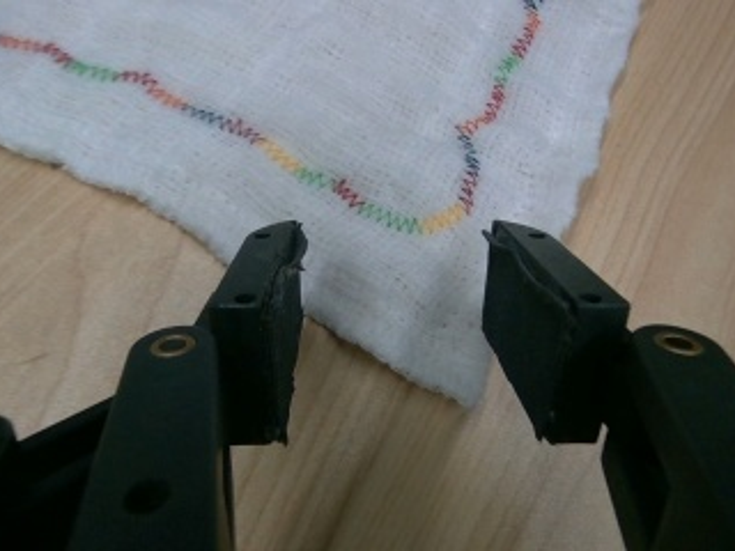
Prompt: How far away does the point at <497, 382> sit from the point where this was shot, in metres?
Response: About 0.112 metres.

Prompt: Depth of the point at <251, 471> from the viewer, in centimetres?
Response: About 10.1 centimetres.

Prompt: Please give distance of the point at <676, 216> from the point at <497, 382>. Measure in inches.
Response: About 2.7 inches.

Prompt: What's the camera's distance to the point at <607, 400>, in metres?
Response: About 0.076 metres.

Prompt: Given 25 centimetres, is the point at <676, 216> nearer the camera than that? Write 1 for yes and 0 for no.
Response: 1

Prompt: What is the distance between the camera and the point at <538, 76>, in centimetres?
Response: About 14.7 centimetres.

